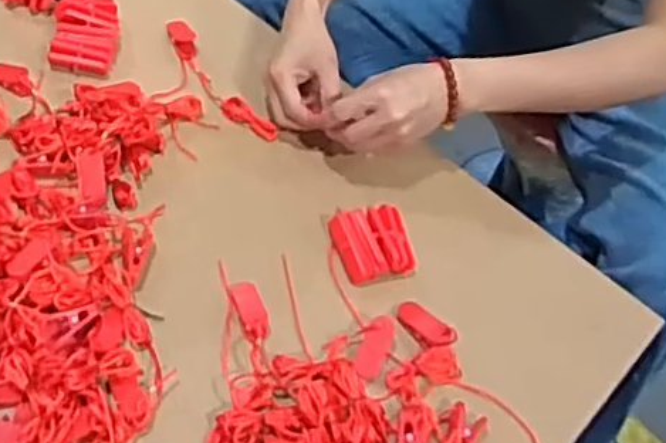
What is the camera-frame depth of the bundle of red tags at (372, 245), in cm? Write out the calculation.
Opposite edges: (332, 247), (406, 229)
True size across the line of sight ≈ 6.5 cm
Size in the image = √((406 - 332)² + (247 - 229)²) = 76 px
Focal length ≈ 840 px
Distance from the camera = focal length × true size / size in the image = 840 × 6.5 / 76 = 71.8 cm
